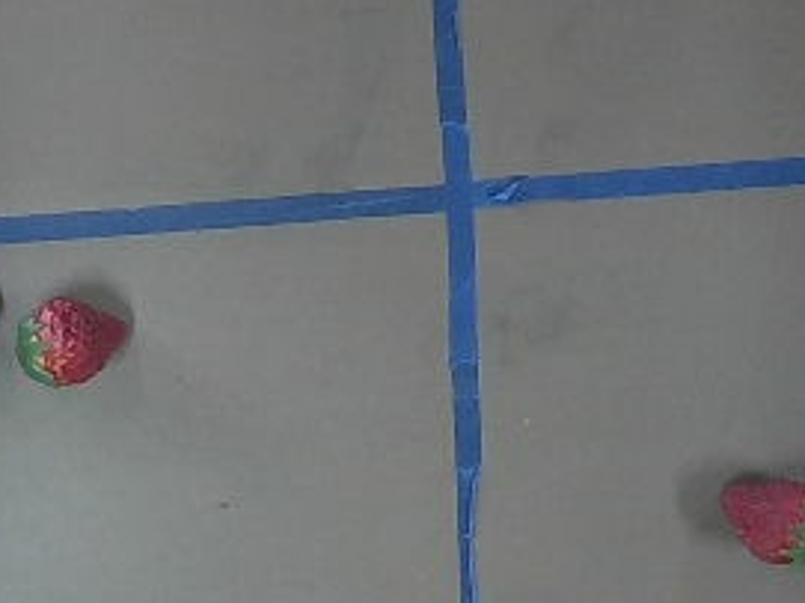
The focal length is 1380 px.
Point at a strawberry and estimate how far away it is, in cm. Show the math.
Location: (782, 518)
Endpoints: (775, 479), (775, 562)
Apparent span = 562 - 479 = 83 px
True span ≈ 3.0 cm
Distance from the camera = focal length * true span / apparent span = 1380 * 3.0 / 83 = 49.9 cm
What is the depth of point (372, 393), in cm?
51.2
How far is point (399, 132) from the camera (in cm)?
49.8
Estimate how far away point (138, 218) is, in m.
0.502
